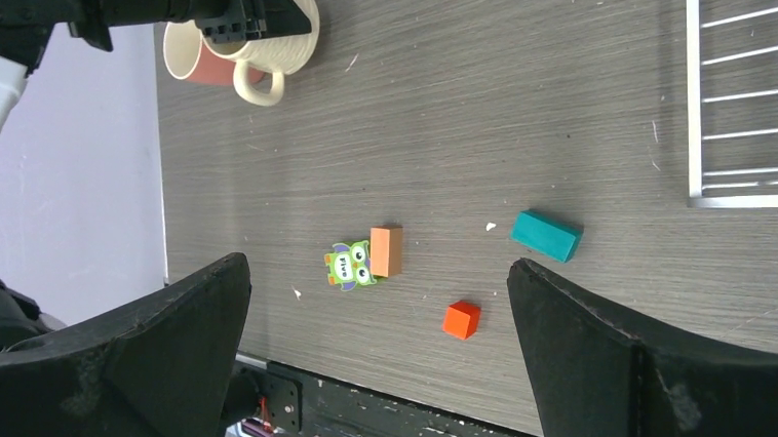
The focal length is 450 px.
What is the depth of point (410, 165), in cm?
46.3
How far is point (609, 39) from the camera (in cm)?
34.7
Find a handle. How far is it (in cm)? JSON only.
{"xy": [263, 100], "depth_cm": 47.8}
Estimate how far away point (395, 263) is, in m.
0.467
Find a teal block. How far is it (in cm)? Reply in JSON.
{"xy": [544, 234], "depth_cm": 36.3}
